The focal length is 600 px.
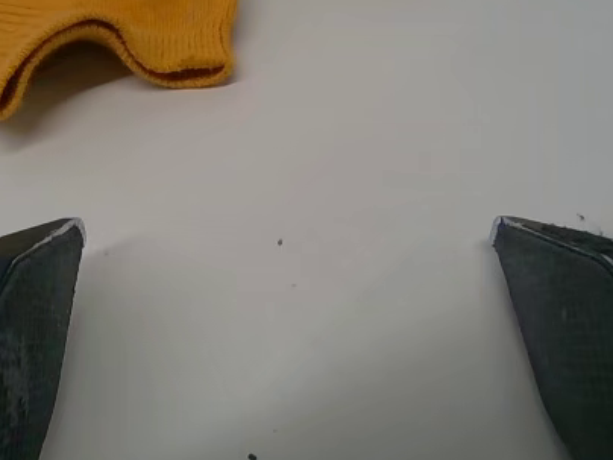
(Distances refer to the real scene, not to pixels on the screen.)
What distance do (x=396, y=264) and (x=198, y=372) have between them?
3.9 centimetres

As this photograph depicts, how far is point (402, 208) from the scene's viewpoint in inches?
4.65

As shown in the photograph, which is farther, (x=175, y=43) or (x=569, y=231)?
(x=175, y=43)

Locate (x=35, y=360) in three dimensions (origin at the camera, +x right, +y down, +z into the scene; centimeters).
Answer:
(-3.6, 1.7, 7.7)

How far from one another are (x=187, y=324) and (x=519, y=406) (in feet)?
0.174

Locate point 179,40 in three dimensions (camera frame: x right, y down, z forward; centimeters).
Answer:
(-3.2, -4.8, 14.7)

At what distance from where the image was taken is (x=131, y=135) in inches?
5.16

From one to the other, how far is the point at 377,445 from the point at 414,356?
16 mm

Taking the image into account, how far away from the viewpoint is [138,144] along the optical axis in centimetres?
12.9

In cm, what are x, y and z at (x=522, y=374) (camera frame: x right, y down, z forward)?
(3.3, 2.2, 9.7)

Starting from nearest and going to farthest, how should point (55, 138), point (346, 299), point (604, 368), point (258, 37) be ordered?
point (604, 368)
point (346, 299)
point (55, 138)
point (258, 37)

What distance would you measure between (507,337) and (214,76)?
8.6 centimetres

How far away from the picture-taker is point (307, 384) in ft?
0.316

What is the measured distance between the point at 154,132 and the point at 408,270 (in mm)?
64

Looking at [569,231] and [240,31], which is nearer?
[569,231]

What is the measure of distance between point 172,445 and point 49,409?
0.019 m

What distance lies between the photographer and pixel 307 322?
0.103 m

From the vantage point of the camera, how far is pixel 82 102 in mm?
139

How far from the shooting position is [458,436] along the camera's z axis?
9.1 centimetres

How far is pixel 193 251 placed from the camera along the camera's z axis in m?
0.112

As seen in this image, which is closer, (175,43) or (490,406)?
(490,406)

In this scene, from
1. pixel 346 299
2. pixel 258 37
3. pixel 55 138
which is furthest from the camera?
pixel 258 37

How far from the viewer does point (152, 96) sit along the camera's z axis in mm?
140
